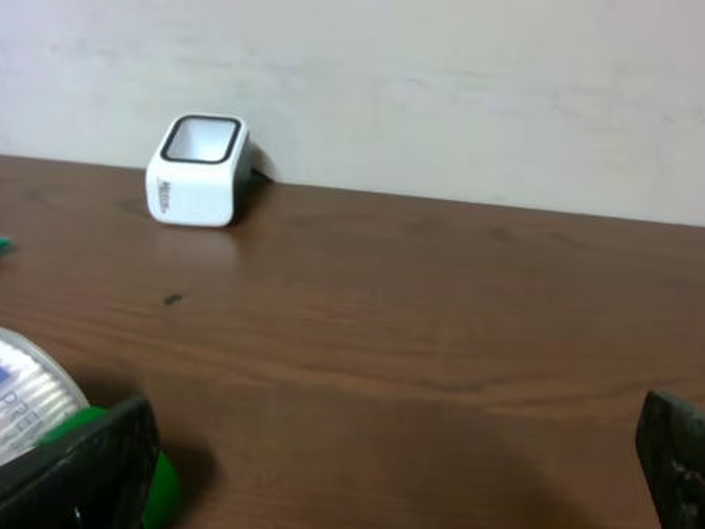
[request] Estimate depth: the spot at column 56, row 156. In inches, please. Round it. Just the number.
[reply] 26
[request] Give me the depth of the spot at column 285, row 237. In inches, please. Round it. Just the number.
[reply] 20
[request] Find the distance between the spot at column 617, row 196 and the camera. In inches, please. Round it. Just the number.
[reply] 23
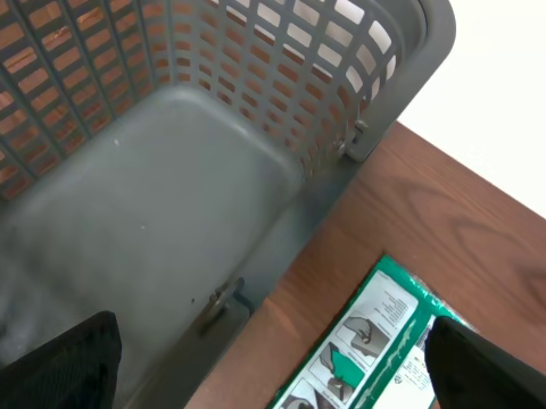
[request] Estimate depth: the spot at column 485, row 125. In inches, please. Round it. Just the number.
[reply] 19
[request] Give me the depth of the spot at column 471, row 139. In inches, please. Round it. Just the number.
[reply] 20
[request] Find the distance between the spot at column 72, row 106 and the camera. In inches, please. Round it. Just the number.
[reply] 15
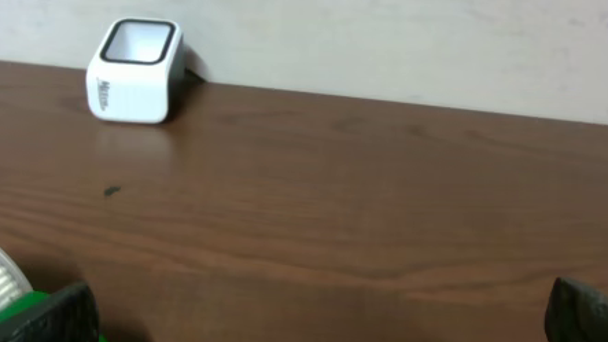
[request] Estimate depth: the spot at column 249, row 41. In inches, please. Round it. Just the number.
[reply] 23
[request] Give me the depth of the spot at column 155, row 89. In inches, please. Round it. Just the number.
[reply] 19
[request] Find the distance between the spot at column 216, row 99 and the camera. In inches, please. Round it. Just the number.
[reply] 23
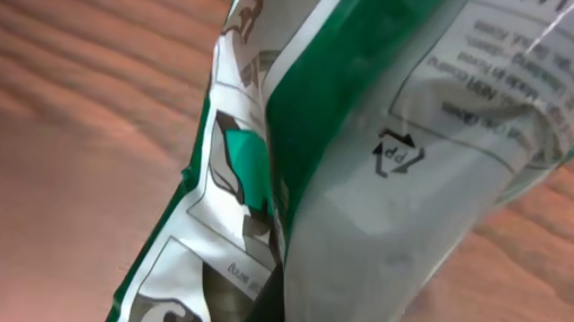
[request] Estimate depth: the spot at column 564, row 258. In inches, please. Round it. Just the number.
[reply] 5
[request] Give me the depth of the spot at column 499, row 307. In inches, please. Round it. Just the number.
[reply] 6
[request] Find the distance between the spot at column 138, row 100 and the camera. In inches, please. Round it. Just the number.
[reply] 6
